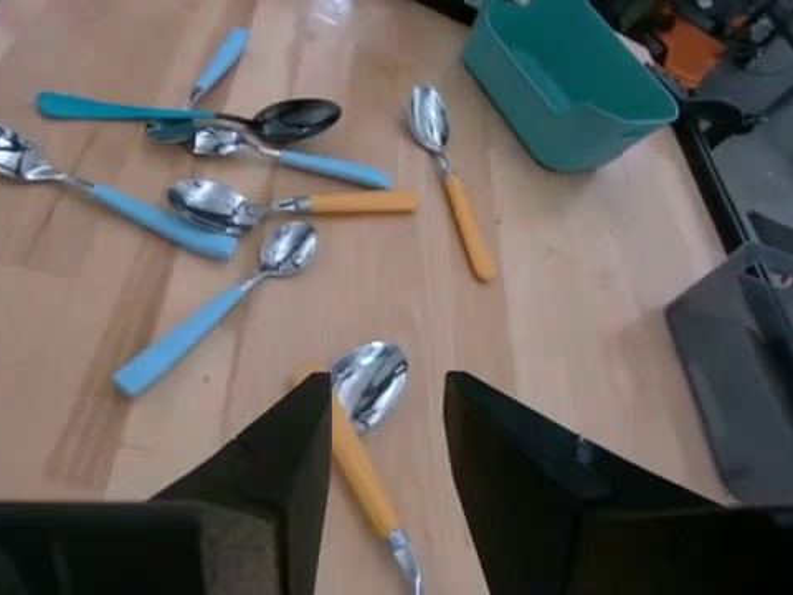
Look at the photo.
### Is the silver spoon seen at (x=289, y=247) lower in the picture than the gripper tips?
no

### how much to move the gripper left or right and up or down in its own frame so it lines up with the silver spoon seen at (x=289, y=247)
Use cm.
left: 4.0 centimetres and down: 3.1 centimetres

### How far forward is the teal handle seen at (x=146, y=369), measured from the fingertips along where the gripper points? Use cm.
approximately 13.8 centimetres

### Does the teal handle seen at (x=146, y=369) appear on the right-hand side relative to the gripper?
no

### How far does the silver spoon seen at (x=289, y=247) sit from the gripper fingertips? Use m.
approximately 0.235 metres

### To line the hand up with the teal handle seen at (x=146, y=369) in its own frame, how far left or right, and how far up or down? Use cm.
left: 10.5 centimetres and down: 6.9 centimetres

